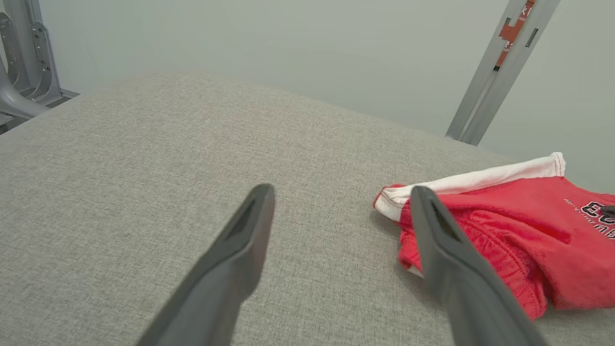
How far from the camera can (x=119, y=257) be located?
0.21 m

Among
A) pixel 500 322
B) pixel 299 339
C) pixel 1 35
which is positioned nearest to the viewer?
pixel 500 322

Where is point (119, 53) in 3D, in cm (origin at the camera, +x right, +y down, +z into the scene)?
(-44.0, -28.0, 82.1)

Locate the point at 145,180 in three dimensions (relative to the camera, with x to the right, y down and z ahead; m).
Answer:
(-0.124, 0.006, 0.267)

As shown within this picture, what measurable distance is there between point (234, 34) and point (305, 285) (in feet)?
2.16

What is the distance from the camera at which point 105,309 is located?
0.611ft

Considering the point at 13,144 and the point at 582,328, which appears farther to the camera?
the point at 13,144

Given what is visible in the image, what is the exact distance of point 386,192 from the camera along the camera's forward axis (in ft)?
0.82

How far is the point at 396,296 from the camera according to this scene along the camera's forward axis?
218 millimetres

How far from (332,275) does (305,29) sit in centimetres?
60.1

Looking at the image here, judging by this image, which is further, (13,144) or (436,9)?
(436,9)

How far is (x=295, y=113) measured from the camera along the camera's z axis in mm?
404

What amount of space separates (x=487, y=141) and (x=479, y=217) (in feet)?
1.96

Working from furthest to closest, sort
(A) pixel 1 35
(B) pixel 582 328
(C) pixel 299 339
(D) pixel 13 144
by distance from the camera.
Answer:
(A) pixel 1 35 → (D) pixel 13 144 → (B) pixel 582 328 → (C) pixel 299 339

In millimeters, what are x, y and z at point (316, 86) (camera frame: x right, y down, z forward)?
(20, -194, 762)

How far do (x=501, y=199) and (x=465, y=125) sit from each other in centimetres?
54.1

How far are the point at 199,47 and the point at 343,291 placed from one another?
27.93 inches

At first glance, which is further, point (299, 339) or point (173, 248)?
point (173, 248)

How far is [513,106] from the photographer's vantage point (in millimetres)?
682

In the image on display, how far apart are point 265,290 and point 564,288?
7.19 inches

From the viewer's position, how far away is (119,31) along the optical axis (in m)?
0.79

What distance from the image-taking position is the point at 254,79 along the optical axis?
0.78 meters

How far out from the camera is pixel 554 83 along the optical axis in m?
0.64
